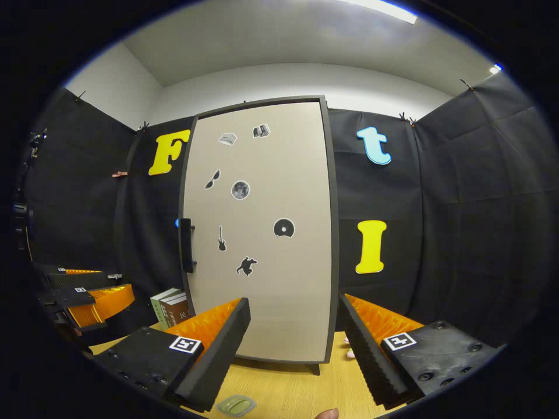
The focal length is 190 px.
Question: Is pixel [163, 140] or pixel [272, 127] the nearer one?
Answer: pixel [272, 127]

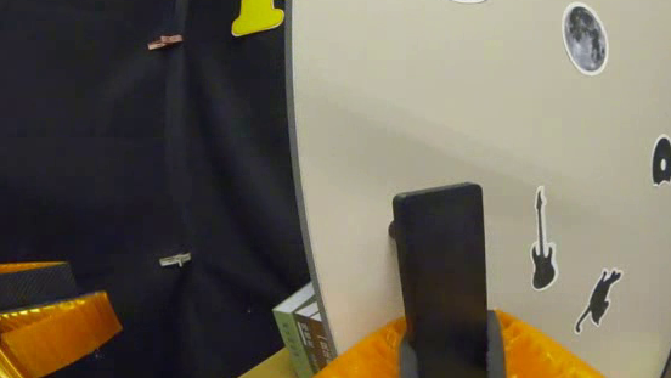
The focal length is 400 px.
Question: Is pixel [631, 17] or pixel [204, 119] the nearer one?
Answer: pixel [631, 17]

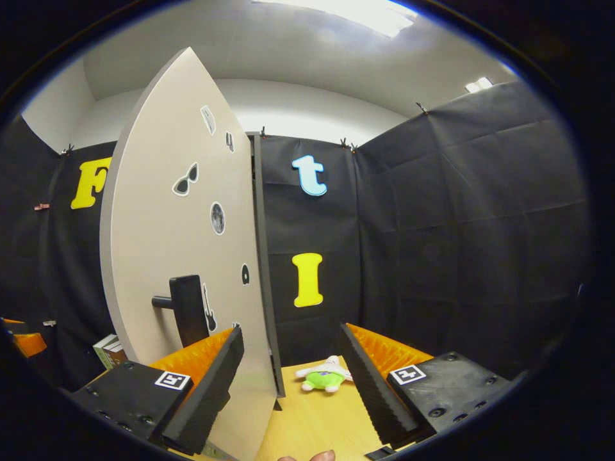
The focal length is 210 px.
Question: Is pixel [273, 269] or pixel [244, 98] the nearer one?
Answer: pixel [273, 269]

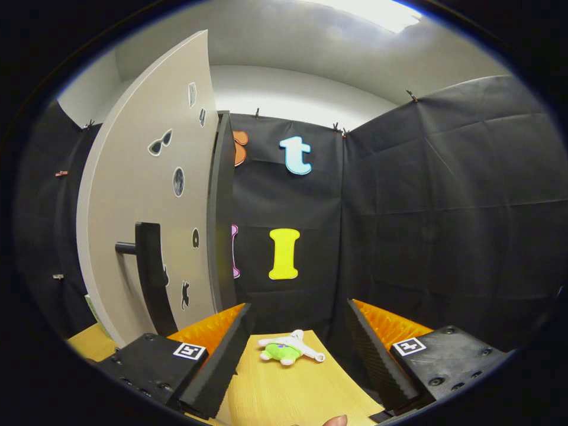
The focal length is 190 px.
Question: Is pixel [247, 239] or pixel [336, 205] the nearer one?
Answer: pixel [247, 239]

